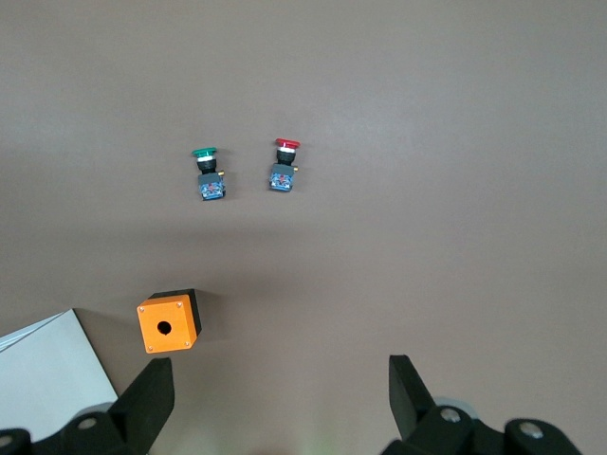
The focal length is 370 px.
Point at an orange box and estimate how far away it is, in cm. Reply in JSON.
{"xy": [169, 318], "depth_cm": 56.5}
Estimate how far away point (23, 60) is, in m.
0.559
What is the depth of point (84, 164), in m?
0.586
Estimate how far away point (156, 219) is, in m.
0.602
